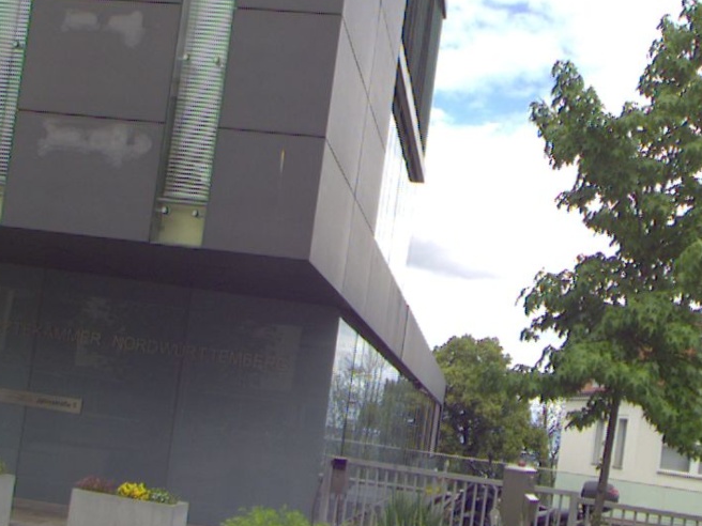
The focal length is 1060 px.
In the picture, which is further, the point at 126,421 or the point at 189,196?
the point at 126,421

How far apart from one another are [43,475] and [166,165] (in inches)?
195

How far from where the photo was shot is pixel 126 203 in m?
9.86

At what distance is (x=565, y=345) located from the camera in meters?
8.77

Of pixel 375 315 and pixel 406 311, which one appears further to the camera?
pixel 406 311

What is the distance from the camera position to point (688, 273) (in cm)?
810

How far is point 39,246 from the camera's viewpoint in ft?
36.5

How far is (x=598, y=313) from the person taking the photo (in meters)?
9.42

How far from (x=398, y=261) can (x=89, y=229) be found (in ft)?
29.0

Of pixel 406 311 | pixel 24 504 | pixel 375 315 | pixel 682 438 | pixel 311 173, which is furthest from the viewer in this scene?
pixel 406 311

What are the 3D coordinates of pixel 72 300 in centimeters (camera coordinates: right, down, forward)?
(-343, 48, 1324)

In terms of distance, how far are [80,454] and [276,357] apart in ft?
8.77

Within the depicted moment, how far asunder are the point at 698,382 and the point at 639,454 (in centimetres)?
2711

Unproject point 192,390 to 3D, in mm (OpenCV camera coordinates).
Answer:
(-1925, 1515, 12884)

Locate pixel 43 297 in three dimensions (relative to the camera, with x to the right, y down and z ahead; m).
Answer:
(-3.79, 0.44, 13.30)

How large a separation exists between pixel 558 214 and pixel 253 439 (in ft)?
16.3

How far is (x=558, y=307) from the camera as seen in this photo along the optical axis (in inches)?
352

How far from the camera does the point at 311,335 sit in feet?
42.1

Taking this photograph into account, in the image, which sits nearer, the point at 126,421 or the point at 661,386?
the point at 661,386

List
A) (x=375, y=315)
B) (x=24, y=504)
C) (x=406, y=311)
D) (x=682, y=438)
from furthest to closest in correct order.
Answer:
1. (x=406, y=311)
2. (x=375, y=315)
3. (x=24, y=504)
4. (x=682, y=438)

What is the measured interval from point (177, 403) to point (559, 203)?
18.2 feet

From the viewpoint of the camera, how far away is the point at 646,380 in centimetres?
767

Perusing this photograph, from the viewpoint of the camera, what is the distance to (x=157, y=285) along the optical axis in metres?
13.2
